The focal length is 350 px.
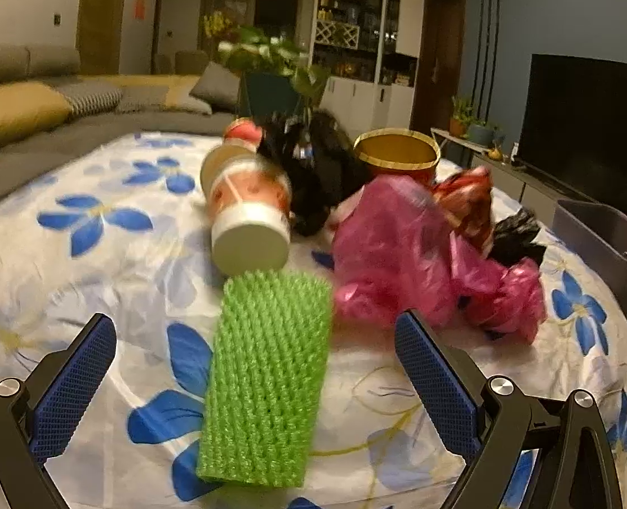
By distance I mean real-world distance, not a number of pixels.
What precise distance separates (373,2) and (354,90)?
1494mm

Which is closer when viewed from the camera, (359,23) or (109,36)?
(109,36)

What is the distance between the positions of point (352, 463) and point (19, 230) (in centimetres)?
29.6

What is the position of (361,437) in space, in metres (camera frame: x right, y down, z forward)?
(0.030, 0.102, 0.173)

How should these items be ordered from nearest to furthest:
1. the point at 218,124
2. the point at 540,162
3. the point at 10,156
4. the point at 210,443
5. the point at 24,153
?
the point at 210,443 < the point at 10,156 < the point at 24,153 < the point at 218,124 < the point at 540,162

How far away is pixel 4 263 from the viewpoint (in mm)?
174

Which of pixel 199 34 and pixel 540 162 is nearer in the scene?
pixel 540 162

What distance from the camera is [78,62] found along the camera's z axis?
1728 mm

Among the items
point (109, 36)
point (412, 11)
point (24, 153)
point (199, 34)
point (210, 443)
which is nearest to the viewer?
point (210, 443)

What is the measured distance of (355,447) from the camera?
0.169m

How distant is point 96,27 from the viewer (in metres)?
2.149

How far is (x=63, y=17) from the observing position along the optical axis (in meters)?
1.578

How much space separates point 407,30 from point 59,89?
426.7 centimetres

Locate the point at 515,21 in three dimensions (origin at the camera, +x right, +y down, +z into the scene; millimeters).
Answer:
(1863, -1895, 2067)

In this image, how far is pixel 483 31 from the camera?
2.549 meters

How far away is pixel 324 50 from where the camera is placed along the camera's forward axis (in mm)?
4499

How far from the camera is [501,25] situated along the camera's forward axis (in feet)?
7.427

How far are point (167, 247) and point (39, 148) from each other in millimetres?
1254

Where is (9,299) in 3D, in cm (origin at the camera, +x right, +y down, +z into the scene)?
(-19.3, 3.6, 15.7)

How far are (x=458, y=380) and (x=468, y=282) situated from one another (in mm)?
142

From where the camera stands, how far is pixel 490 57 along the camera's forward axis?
253.1 centimetres

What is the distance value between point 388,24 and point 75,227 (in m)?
5.344

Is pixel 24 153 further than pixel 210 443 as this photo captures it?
Yes
